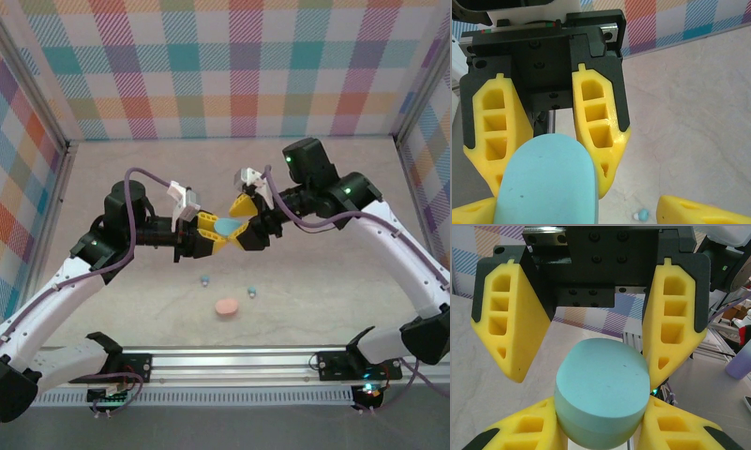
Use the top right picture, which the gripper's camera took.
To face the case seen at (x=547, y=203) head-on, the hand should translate 12 mm left and 13 mm up.
